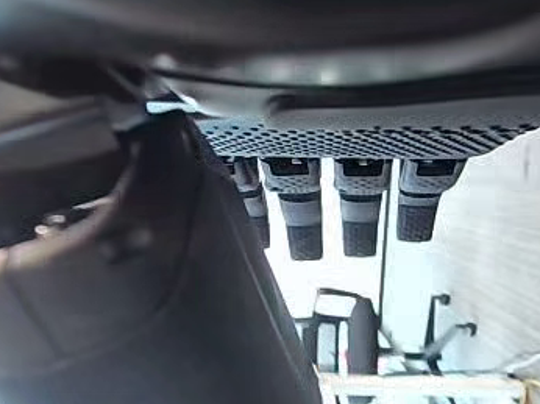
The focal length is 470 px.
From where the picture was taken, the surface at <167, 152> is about 6 cm away.
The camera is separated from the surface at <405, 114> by 6 cm.
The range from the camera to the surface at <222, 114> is 6 cm.
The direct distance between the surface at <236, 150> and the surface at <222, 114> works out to 3 cm.
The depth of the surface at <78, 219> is 6 cm.
